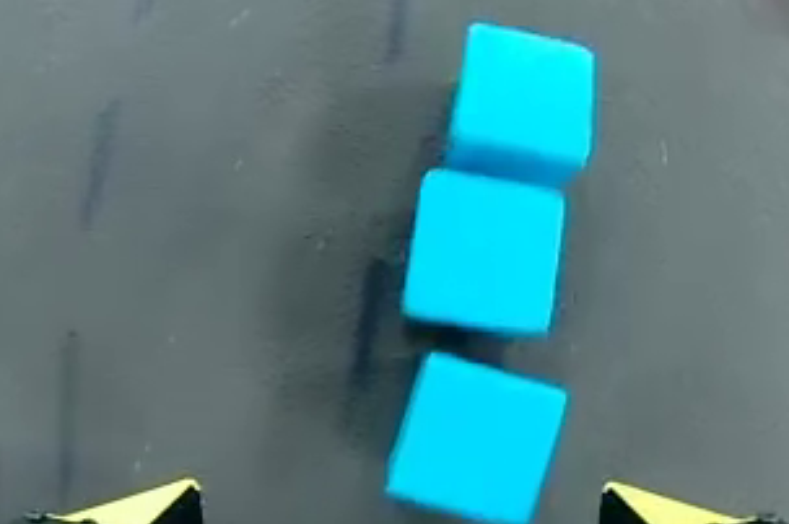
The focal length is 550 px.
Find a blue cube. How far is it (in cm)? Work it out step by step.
Pixel: (481, 424)
Edge pixels: (456, 513), (496, 370)
Apparent span = sqrt((496 - 456)^2 + (513 - 370)^2) = 148 px
Actual span: about 3.0 cm
Distance = focal length * actual span / apparent span = 550 * 3.0 / 148 = 11.1 cm
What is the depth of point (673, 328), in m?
0.137
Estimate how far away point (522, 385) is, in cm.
10.7
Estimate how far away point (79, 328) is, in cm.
13.5
